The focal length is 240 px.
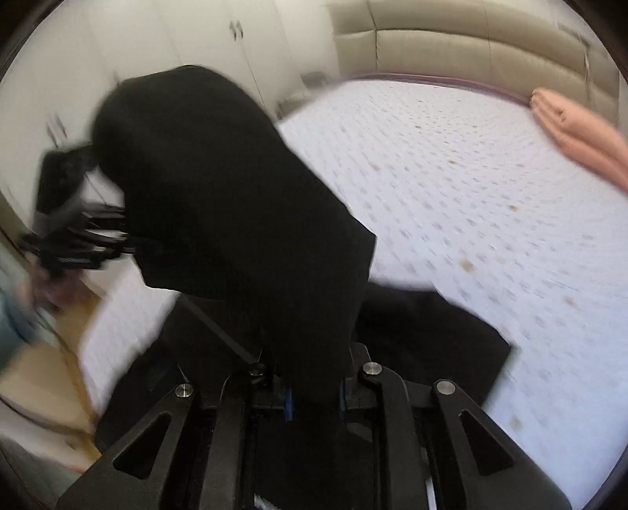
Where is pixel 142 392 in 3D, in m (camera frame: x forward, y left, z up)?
(0.282, 0.292, -0.220)

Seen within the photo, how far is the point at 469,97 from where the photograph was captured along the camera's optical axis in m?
0.803

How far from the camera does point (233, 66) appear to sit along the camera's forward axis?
3.770ft

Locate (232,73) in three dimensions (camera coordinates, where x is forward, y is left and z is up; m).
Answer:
(1.172, 0.562, 1.250)

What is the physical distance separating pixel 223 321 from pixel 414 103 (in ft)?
3.421

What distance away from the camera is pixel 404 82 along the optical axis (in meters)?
1.019

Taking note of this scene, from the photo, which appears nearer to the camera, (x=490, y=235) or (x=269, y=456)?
(x=269, y=456)

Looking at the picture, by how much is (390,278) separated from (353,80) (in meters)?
1.436

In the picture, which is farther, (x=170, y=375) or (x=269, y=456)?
(x=170, y=375)

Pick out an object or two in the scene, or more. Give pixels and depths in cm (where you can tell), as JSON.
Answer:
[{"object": "beige padded headboard", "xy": [451, 47]}, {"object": "folded pink blanket", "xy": [577, 133]}, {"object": "bed", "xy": [471, 188], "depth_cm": 43.5}]

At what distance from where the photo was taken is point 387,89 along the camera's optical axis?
3.138 feet

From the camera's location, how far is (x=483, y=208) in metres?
0.396

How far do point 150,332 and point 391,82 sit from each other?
1.525 metres

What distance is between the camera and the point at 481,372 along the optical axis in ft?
0.698

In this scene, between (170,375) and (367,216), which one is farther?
(367,216)

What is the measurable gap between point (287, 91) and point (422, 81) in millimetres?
1138

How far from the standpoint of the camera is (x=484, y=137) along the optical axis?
1.850ft

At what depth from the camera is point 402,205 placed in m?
0.448
